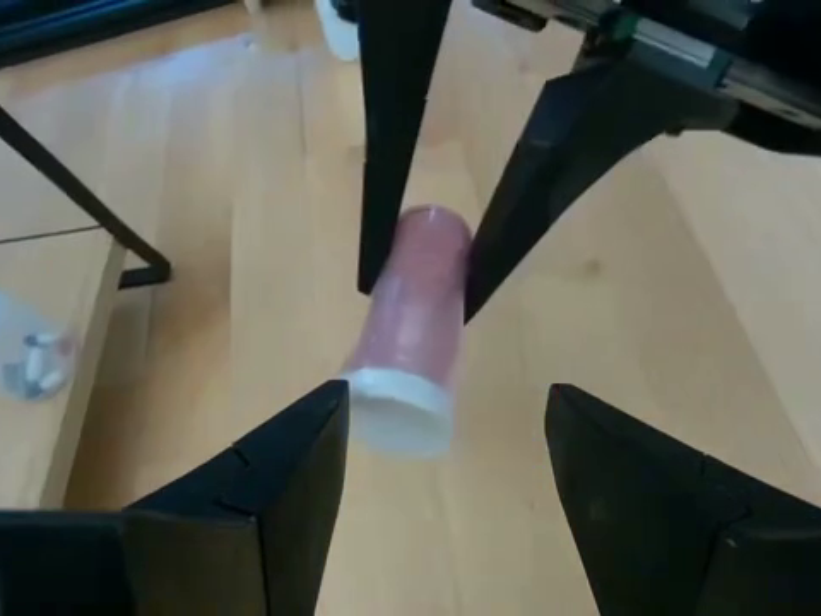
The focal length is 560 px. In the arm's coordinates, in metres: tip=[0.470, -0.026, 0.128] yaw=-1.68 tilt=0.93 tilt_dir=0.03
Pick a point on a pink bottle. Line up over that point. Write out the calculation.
Pink bottle: pixel (401, 367)
Going straight down, the gripper lands at: (453, 418)
Offset right in the image ~ -0.010 m
Offset up in the image ~ 0.010 m
Image right, in the arm's axes = (cos(yaw), sin(yaw)) = (cos(-1.68), sin(-1.68)) = (-0.109, -0.994)
Image up, in the arm's axes = (-sin(yaw), cos(yaw)) = (0.994, -0.109)
Move = offset right * image right + offset up * image up = -0.010 * (-0.109, -0.994) + 0.010 * (0.994, -0.109) = (0.011, 0.009) m
New position = tip + move = (0.470, -0.026) + (0.011, 0.009) = (0.481, -0.017) m
Distance to move = sqrt(0.011**2 + 0.009**2) = 0.014 m
Already lined up (within 0.02 m)? 0.014 < 0.02, so yes
